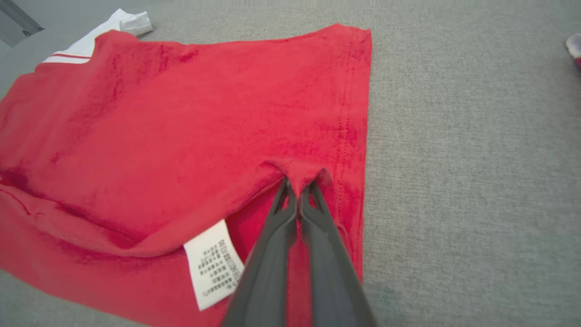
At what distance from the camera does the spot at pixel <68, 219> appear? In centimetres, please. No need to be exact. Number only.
16
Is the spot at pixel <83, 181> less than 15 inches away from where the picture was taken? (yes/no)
Yes.
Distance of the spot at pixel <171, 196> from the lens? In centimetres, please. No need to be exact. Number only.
16
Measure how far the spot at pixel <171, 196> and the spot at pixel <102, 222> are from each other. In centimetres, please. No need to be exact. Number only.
6
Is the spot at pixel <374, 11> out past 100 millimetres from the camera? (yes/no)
Yes.
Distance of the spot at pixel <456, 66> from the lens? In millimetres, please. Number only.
167
